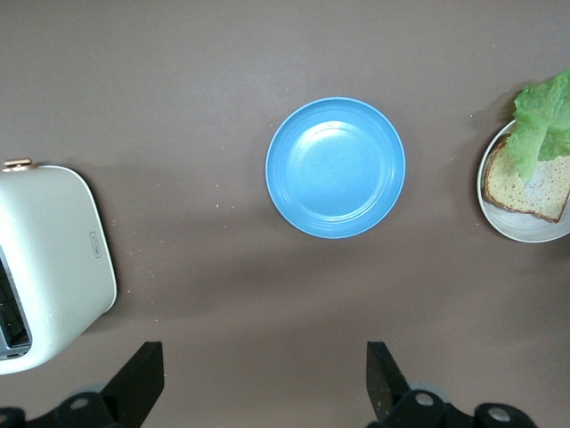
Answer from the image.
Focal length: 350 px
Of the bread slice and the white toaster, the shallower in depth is the white toaster.
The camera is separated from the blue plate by 50 cm.
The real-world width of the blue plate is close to 20 cm.
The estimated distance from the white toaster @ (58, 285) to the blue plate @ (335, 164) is 38 cm.
